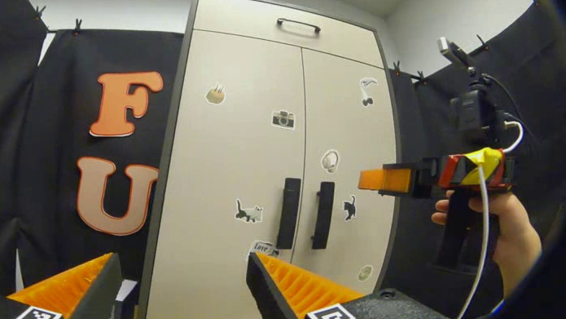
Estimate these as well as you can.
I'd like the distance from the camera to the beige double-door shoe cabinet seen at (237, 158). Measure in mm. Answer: 488 millimeters
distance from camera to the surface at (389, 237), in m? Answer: 0.578 meters
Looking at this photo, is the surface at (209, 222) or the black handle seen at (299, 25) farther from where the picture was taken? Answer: the black handle seen at (299, 25)
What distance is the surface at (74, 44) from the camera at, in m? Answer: 0.842 meters
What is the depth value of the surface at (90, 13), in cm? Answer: 139.6 centimeters
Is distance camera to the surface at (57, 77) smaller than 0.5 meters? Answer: no
